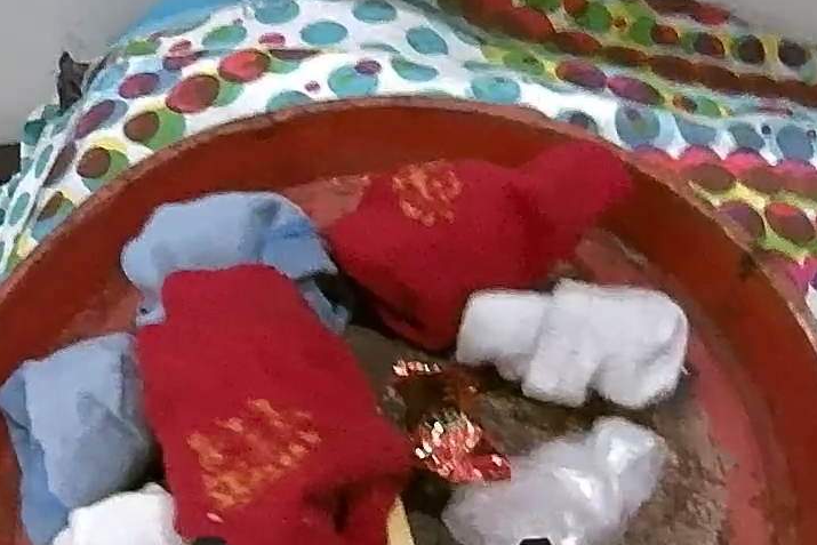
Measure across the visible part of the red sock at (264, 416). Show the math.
Physical size ≈ 8.0 cm
Opposite edges: (142, 374), (410, 468)
Apparent size = √((410 − 142)² + (468 − 374)²) = 284 px
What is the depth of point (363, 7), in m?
0.349
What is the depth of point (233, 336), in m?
0.183
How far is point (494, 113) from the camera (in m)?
0.285
